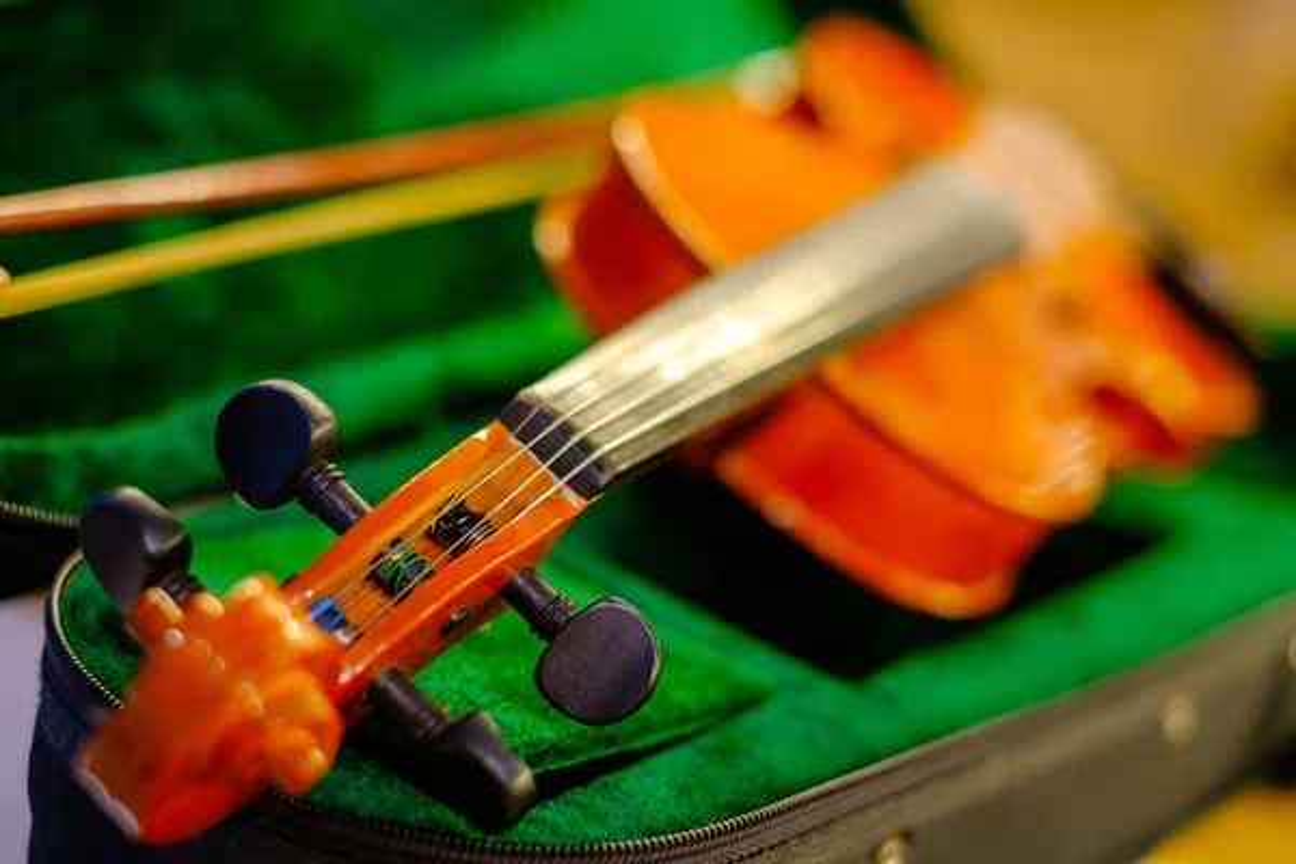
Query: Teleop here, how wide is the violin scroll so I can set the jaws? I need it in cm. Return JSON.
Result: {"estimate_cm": 4.6}
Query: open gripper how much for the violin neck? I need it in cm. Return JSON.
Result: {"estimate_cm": 2.9}
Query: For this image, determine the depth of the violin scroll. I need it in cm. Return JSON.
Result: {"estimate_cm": 32.6}
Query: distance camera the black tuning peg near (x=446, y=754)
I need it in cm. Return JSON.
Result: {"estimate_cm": 34.1}
